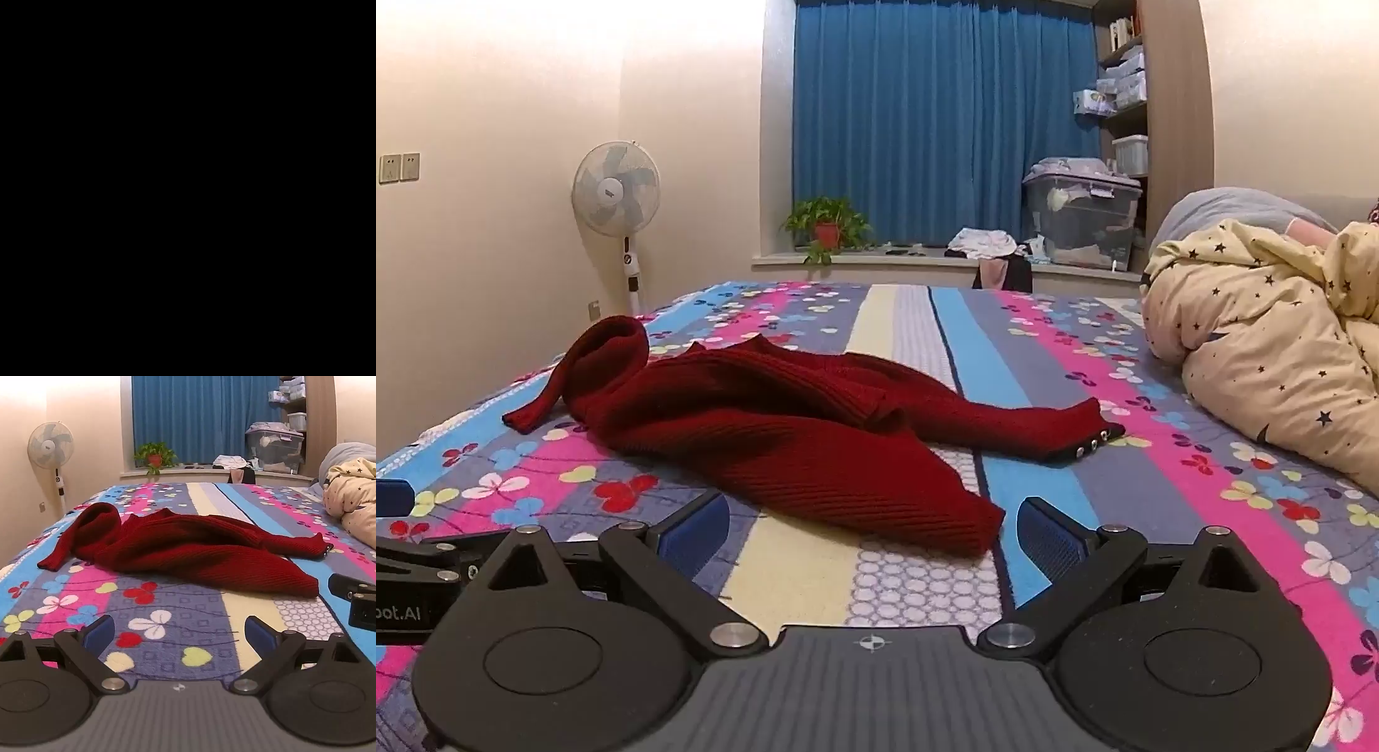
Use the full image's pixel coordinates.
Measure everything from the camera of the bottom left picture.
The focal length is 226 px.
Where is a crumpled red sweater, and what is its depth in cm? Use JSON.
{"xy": [186, 549], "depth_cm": 44.3}
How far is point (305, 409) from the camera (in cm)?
182.5
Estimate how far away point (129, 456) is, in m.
2.11
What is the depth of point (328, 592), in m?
0.40
